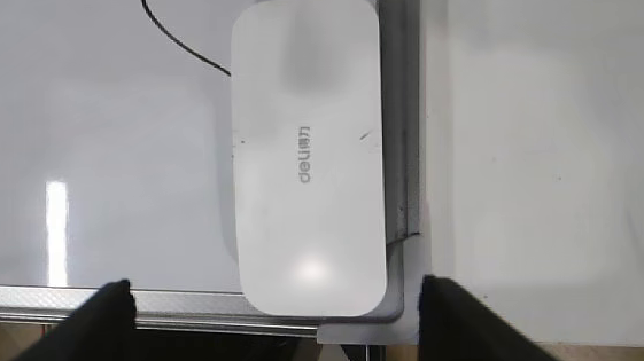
For this frame, decide whether the end effector is aligned with the eraser at (307, 157) to within 3 centimetres. True or false? -> True
What is the forward (approach-axis) distance from the jaw tips to the eraser at (307, 157)? Say it as you would aloud. -> Eleven centimetres
